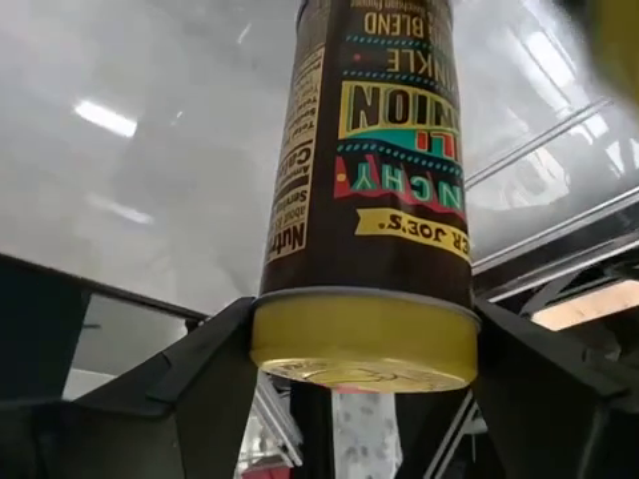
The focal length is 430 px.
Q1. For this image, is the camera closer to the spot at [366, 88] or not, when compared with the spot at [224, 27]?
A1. Yes.

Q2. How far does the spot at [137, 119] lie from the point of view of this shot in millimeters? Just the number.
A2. 201

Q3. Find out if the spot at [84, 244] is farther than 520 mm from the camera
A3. No.

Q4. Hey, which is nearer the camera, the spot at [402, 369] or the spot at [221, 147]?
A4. spot at [402, 369]

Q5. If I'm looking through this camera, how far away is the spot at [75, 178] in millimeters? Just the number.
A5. 233

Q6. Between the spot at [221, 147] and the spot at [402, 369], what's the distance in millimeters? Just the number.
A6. 167

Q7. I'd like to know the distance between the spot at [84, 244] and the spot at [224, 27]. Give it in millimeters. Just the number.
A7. 190

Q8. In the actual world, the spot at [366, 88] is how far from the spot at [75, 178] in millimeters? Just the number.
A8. 193

